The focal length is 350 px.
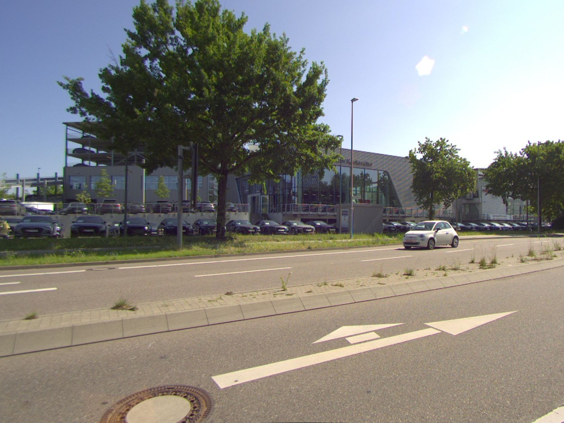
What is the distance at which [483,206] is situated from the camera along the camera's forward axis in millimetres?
66282

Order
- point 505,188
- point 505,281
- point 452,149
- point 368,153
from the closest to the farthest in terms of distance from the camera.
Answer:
1. point 505,281
2. point 452,149
3. point 505,188
4. point 368,153

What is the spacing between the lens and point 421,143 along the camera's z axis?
3348cm

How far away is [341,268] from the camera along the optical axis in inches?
377

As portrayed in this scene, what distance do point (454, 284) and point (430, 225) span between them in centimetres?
1405

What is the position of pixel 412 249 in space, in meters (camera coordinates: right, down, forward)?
(6.22, 1.73, 16.14)

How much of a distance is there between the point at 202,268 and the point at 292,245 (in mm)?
7851

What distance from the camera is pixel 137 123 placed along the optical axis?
16974mm

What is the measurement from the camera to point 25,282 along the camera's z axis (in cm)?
830

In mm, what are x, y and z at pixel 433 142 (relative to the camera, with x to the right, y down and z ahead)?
(14711, -6399, 32772)

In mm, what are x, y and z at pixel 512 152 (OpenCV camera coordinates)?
(28770, -7077, 41464)

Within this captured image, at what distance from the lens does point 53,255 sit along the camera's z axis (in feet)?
42.8

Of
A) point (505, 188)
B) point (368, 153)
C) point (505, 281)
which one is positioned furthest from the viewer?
point (368, 153)

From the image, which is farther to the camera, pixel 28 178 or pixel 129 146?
pixel 28 178

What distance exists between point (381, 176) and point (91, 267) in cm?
7195

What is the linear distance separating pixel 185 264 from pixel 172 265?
1.38 ft

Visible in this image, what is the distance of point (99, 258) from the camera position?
511 inches

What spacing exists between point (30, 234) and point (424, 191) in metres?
30.0

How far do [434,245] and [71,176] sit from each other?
85666 mm

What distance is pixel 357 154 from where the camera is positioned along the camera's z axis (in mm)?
51567

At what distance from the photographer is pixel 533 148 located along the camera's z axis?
39466mm

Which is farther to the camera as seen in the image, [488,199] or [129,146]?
[488,199]

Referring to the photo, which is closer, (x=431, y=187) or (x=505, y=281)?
(x=505, y=281)
